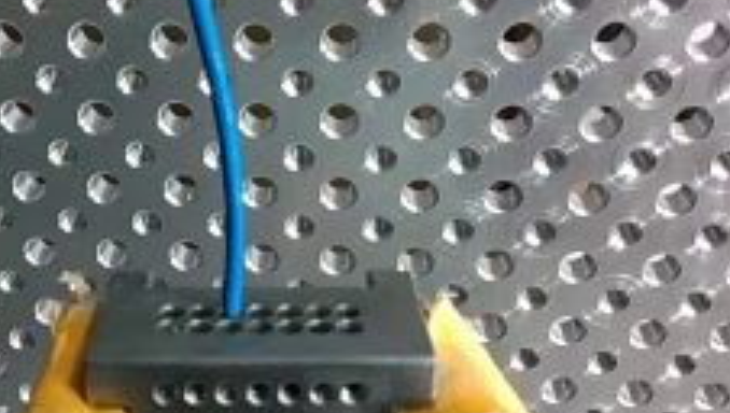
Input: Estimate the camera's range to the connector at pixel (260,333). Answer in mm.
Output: Estimated at 117 millimetres.
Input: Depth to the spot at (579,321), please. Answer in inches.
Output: 10.5 inches or so.
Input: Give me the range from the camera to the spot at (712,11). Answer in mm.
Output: I'd estimate 223 millimetres.
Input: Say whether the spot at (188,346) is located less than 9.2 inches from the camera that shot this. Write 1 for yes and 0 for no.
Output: 1
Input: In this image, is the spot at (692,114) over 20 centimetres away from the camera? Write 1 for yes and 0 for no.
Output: 1
